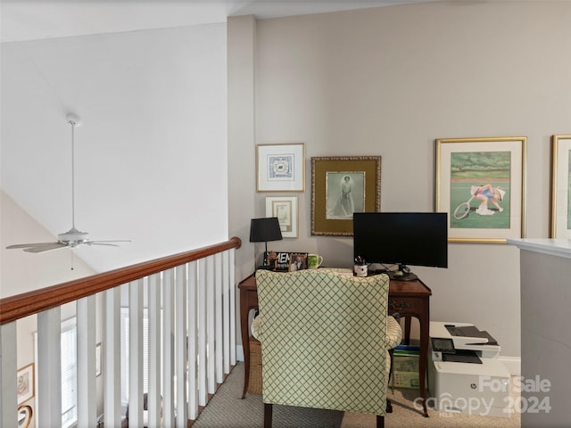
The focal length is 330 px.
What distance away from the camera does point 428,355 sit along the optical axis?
2.24 meters

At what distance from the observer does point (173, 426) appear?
1791mm

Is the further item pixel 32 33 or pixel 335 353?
pixel 32 33

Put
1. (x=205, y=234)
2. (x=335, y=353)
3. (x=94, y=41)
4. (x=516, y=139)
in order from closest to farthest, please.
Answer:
1. (x=335, y=353)
2. (x=516, y=139)
3. (x=94, y=41)
4. (x=205, y=234)

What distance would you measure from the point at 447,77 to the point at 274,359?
2.37 m

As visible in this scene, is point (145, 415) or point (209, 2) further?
point (145, 415)

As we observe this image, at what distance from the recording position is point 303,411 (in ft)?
6.81

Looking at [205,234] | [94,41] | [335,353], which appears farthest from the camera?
[205,234]

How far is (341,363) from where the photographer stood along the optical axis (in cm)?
155

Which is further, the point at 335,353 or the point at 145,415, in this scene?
the point at 145,415

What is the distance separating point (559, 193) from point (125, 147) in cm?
369

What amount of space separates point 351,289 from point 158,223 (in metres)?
2.85

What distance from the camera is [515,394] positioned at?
227 centimetres

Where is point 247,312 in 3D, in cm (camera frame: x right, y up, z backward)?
(-25, -65, -221)

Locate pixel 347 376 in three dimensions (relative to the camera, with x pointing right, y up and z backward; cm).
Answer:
(29, -76, -156)

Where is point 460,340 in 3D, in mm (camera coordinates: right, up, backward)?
(1152, -829, -2197)

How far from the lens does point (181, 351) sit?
1.86 metres

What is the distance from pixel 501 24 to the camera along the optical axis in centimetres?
247

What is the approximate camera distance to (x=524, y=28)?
245cm

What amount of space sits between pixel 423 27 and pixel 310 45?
87 centimetres

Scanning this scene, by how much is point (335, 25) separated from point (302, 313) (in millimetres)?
2318

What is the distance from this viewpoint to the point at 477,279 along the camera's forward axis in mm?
2551

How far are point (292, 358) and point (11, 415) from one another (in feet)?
3.47
